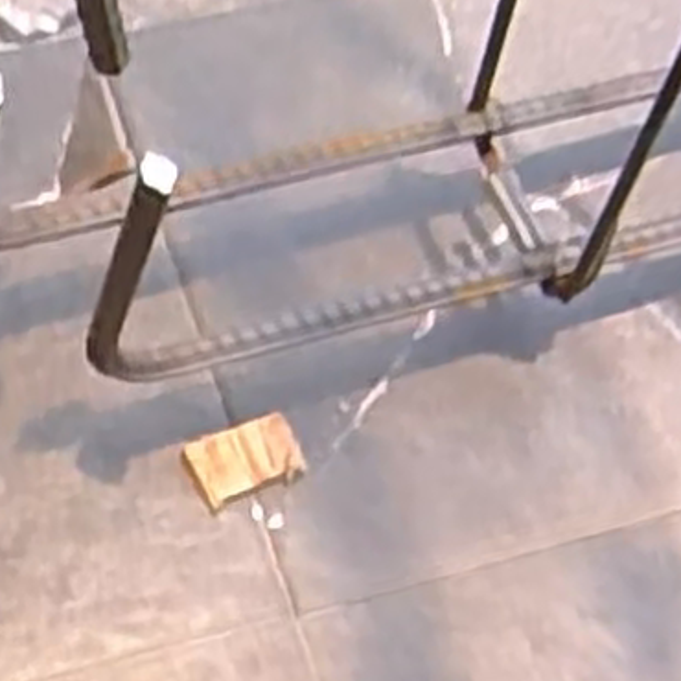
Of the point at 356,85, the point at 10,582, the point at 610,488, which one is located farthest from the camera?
the point at 356,85

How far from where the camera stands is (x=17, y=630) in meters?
0.52

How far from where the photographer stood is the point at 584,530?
0.57m

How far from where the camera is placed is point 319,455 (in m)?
0.58

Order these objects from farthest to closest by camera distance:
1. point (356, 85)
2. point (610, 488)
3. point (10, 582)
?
point (356, 85), point (610, 488), point (10, 582)

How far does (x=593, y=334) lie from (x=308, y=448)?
136mm

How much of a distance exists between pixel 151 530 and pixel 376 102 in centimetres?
23.7

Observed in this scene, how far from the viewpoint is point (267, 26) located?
0.69 metres

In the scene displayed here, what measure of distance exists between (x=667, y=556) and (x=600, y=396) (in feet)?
0.24

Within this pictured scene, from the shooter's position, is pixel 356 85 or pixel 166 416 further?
pixel 356 85

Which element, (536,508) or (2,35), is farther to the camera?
(2,35)

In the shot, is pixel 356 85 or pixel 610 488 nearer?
pixel 610 488

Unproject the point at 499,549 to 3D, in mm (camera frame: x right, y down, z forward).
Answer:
(63, 84, 564)

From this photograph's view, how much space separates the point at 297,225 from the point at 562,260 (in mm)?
118

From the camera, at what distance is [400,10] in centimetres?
70.8

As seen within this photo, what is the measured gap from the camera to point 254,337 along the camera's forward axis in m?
0.53

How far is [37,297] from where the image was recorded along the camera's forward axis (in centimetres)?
59.1

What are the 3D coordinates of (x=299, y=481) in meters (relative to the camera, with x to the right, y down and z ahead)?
(-0.017, 0.057, 0.566)

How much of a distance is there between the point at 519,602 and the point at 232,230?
20.0cm

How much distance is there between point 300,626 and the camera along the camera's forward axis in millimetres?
540

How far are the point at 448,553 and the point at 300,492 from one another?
0.06 metres

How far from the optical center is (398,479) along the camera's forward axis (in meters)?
0.57

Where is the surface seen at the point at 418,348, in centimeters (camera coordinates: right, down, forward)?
(3.2, 0.4, 60.5)
